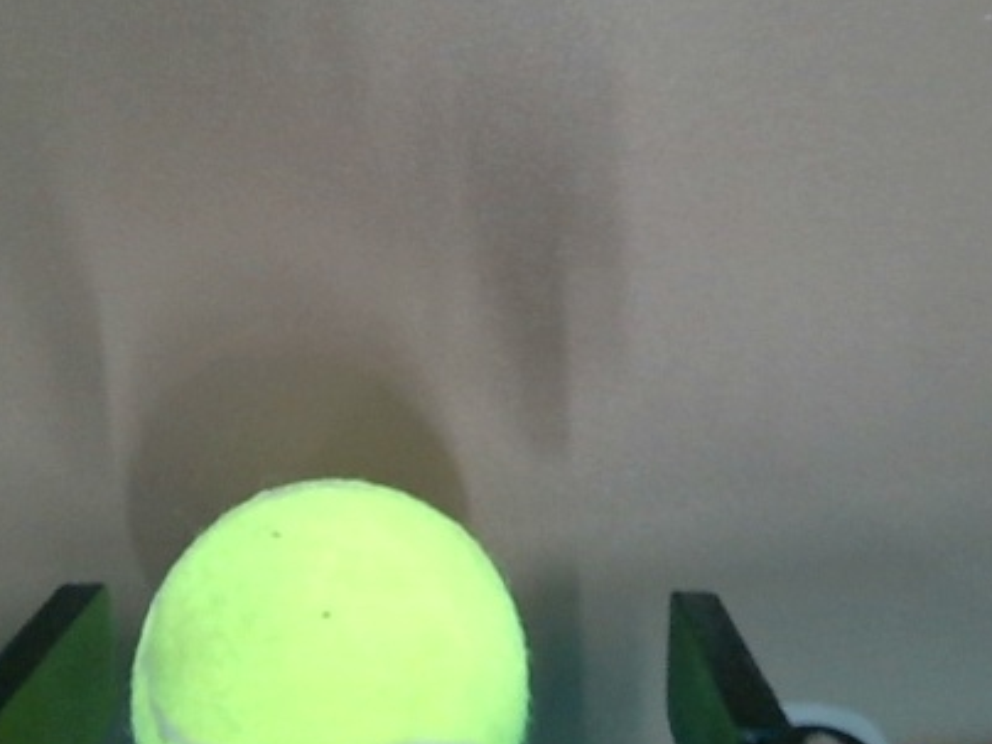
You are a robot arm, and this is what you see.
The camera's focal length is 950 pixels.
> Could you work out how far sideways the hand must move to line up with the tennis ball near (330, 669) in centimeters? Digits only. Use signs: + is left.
+0.9
